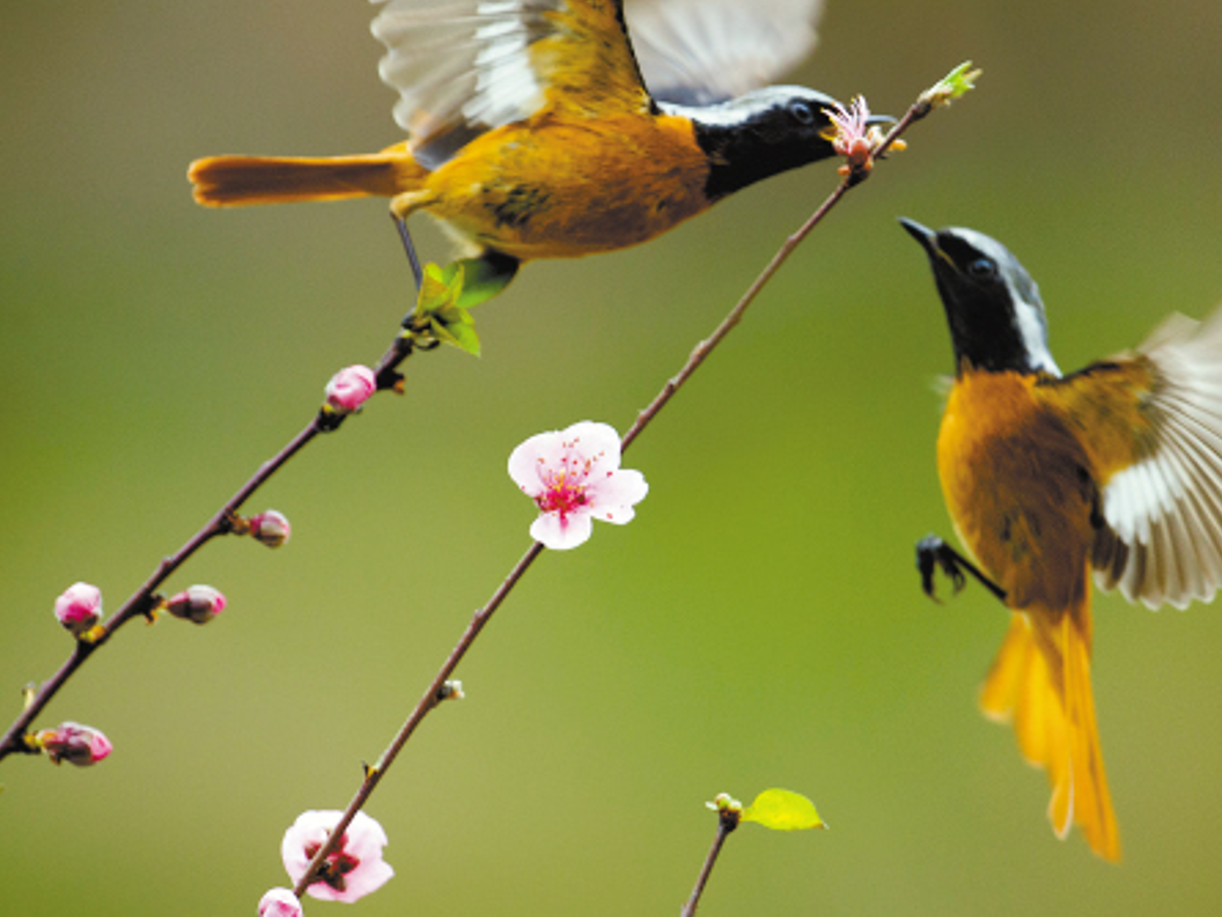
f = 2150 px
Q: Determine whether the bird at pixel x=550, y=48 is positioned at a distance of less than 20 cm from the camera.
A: nope
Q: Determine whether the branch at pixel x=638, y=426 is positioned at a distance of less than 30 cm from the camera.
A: nope
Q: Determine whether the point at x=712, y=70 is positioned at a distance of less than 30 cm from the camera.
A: nope
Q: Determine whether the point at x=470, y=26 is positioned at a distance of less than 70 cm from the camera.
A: yep
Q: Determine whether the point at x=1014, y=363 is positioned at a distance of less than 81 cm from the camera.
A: yep
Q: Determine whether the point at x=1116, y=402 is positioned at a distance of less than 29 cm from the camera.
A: nope
